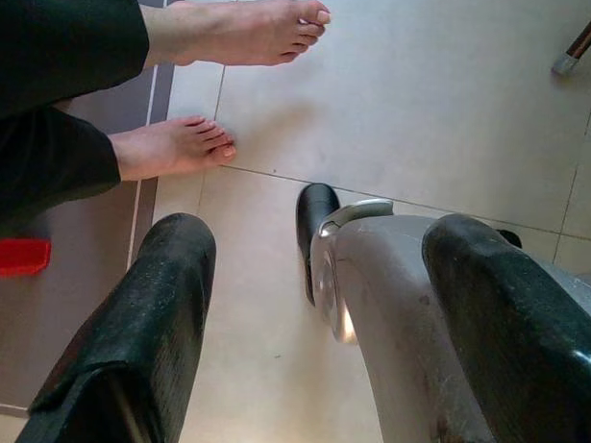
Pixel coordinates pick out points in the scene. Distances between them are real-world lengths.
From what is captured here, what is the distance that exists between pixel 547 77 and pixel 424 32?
0.690 feet

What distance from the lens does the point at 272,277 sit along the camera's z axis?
63.8 cm

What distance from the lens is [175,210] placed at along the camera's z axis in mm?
627

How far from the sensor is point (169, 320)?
0.201 ft

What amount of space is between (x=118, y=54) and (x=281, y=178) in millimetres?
380

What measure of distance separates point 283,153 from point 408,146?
0.204 m

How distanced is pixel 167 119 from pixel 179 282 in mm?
601

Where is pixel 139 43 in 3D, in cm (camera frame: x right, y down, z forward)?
(-11.5, -13.1, 28.0)

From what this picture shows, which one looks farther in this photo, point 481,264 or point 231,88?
point 231,88

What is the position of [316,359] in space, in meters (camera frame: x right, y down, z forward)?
(0.036, 0.234, 0.647)

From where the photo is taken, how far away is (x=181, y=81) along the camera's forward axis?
2.007 feet

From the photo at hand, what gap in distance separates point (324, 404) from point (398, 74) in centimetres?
56.0

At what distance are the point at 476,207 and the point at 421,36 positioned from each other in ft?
0.940

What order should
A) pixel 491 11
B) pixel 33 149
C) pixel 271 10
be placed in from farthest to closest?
pixel 491 11 > pixel 271 10 > pixel 33 149

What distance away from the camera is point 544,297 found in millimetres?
63

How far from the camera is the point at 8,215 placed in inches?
11.19

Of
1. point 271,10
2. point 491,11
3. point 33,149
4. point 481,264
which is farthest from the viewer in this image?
point 491,11

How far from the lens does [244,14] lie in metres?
0.442

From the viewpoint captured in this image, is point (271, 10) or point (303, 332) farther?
point (303, 332)

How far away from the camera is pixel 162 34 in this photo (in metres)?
0.342

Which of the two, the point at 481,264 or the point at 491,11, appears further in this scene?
the point at 491,11

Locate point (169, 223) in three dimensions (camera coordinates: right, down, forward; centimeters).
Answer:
(-2.9, 0.0, 8.9)

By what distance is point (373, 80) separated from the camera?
0.609 m
